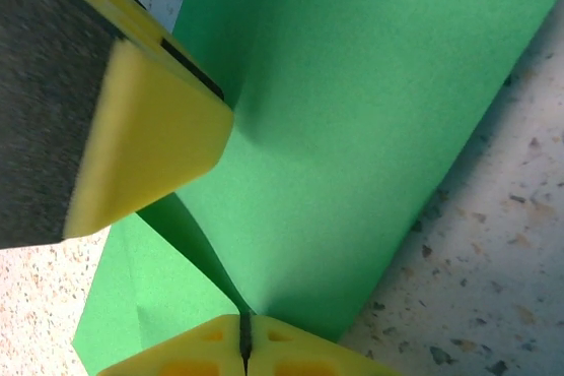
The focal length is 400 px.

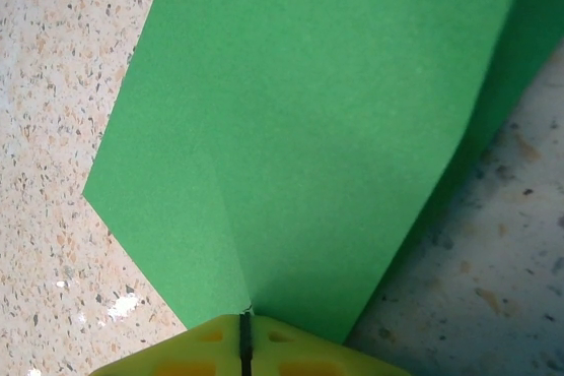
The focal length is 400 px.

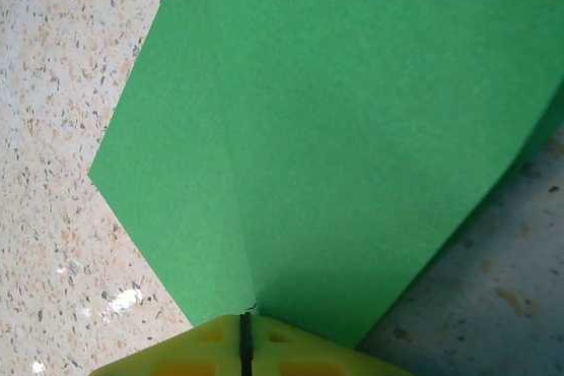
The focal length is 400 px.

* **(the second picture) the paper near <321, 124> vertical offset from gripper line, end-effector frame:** 4.9 centimetres up.
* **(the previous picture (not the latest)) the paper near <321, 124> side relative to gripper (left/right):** Right.
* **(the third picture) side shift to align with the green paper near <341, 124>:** 1.7 centimetres to the right.
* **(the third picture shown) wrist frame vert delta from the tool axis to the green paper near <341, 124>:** 5.0 centimetres up.
